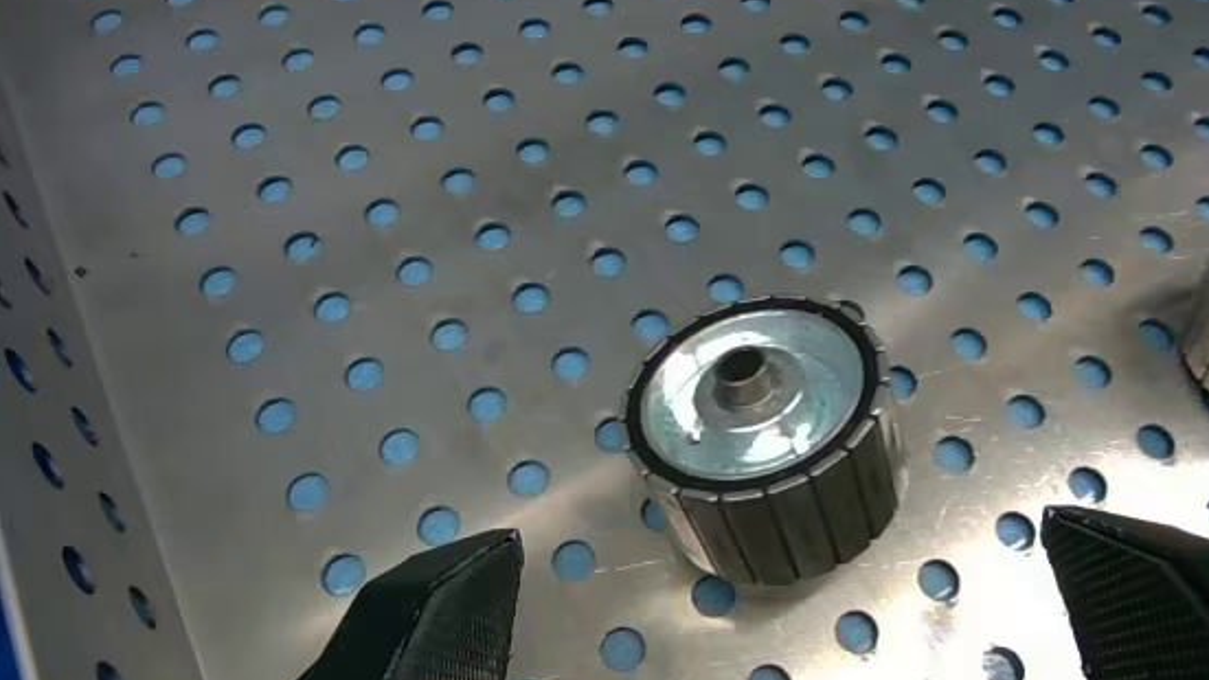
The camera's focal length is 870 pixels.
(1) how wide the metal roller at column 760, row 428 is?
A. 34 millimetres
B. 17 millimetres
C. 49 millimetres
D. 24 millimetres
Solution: A
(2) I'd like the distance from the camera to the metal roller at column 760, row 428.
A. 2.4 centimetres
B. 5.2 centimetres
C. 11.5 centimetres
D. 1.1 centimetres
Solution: C
